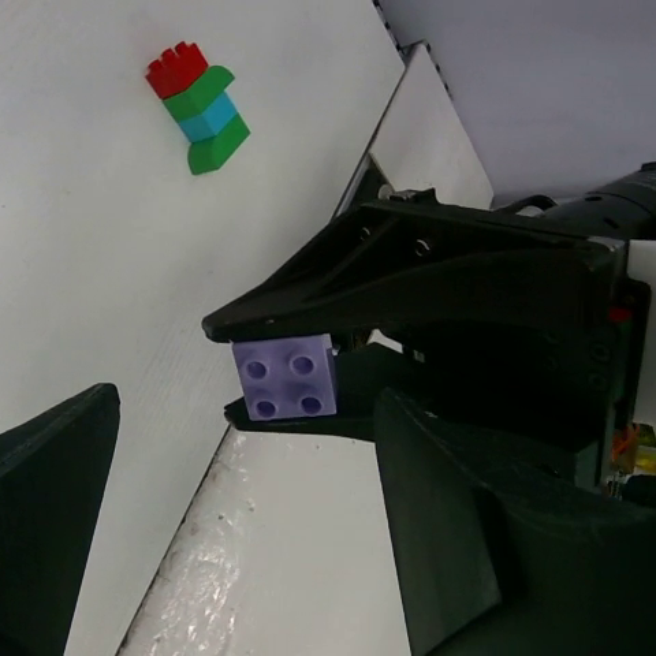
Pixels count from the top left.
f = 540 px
Would you be wrong to say the green brick located at column 183, row 105 is in neither the centre nor the right of the picture?
1) no
2) yes
=> 1) no
To centre the green brick located at column 183, row 105 in the shot, which way should the camera pan, left or right?
1) left
2) right
=> 1) left
Sorting objects by depth in ascending order, with depth measured from the camera, which comes first, the lilac brick located at column 287, row 375 or the green brick located at column 183, row 105?
1) the lilac brick
2) the green brick
=> 1) the lilac brick
To crop the green brick located at column 183, row 105 out of the photo while keeping the lilac brick located at column 287, row 375, which edge should you trim from: bottom or top?
1) bottom
2) top
=> 2) top
